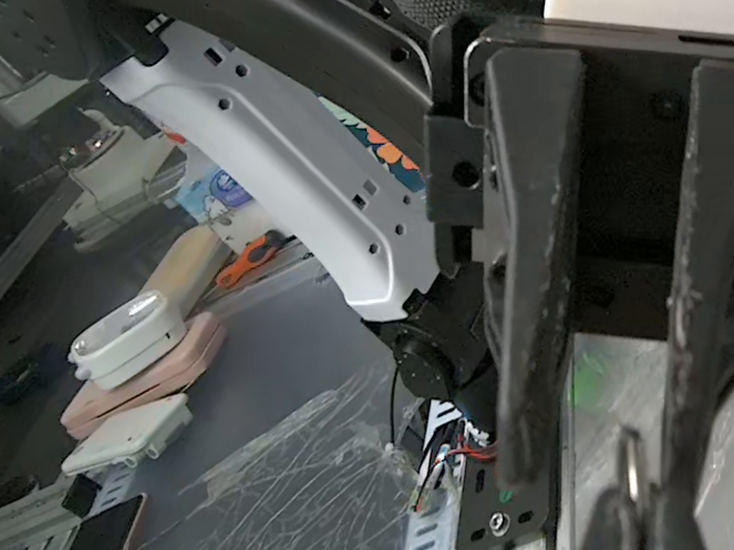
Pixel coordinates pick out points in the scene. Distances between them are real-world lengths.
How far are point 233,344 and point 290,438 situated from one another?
0.655 feet

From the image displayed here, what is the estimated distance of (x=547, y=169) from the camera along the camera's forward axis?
0.13 metres

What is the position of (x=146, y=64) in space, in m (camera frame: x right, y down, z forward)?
(-0.100, -0.098, 0.405)

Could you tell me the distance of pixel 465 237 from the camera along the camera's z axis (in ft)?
0.66

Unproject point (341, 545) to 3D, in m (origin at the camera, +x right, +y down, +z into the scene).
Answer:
(-0.006, 0.172, 0.617)

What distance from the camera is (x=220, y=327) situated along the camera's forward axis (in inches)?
36.59

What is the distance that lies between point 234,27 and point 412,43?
0.261 feet

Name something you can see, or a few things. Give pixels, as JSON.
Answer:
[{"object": "small silver ring", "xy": [631, 466]}]

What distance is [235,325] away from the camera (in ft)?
3.07

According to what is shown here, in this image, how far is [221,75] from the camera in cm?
41.7

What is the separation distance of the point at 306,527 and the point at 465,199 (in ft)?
1.67

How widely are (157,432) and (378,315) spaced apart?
413 mm

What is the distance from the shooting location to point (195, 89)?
41.7cm

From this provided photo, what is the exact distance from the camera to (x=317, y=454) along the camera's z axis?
0.70 meters

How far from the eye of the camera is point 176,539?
2.480 feet
